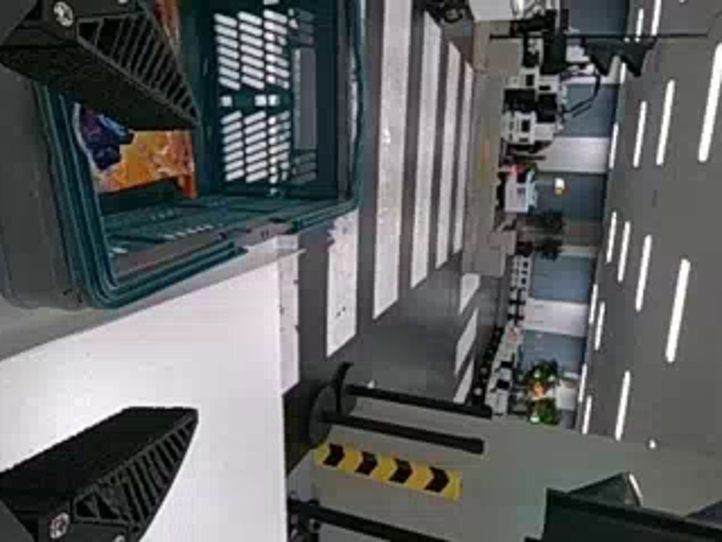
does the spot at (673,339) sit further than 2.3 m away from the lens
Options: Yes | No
Yes
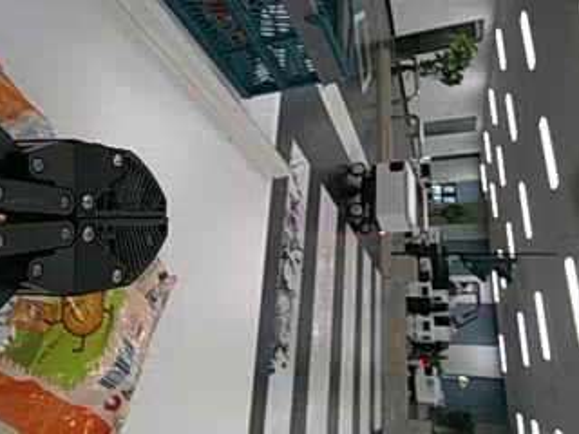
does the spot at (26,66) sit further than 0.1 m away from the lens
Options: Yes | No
Yes
